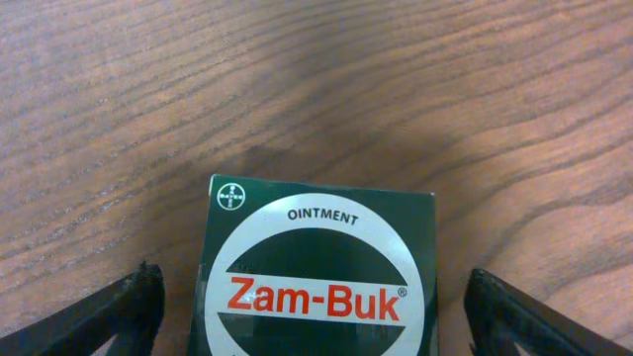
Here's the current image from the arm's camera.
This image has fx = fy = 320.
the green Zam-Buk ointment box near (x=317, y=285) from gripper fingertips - 0.014 metres.
